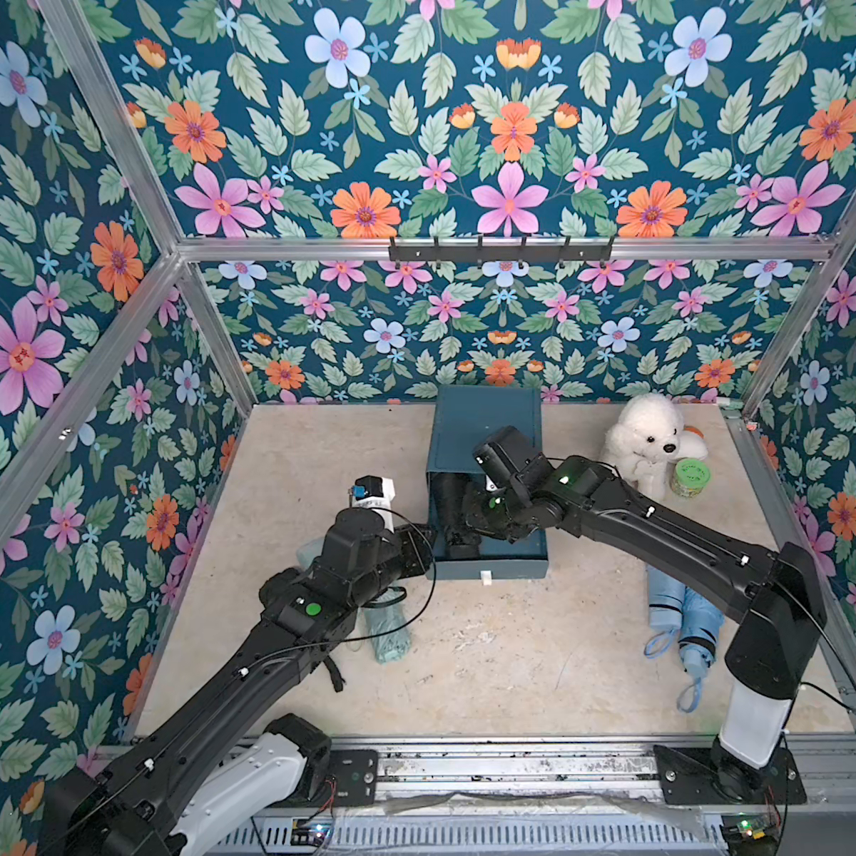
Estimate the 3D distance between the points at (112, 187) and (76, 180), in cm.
7.8
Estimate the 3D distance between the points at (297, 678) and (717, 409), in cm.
108.9
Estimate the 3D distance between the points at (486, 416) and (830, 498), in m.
0.685
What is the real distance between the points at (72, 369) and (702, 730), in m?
1.067
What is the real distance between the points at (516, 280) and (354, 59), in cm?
43.8
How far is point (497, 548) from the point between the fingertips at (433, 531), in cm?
11.2
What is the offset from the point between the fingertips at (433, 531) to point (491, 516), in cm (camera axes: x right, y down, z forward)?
8.4, -3.3, -8.7
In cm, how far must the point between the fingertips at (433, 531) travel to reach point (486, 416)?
22.7
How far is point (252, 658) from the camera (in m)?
0.507
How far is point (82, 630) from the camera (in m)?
0.758
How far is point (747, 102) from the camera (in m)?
0.784
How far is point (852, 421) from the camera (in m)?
0.938
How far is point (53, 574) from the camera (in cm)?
71.0
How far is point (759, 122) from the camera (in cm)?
80.4
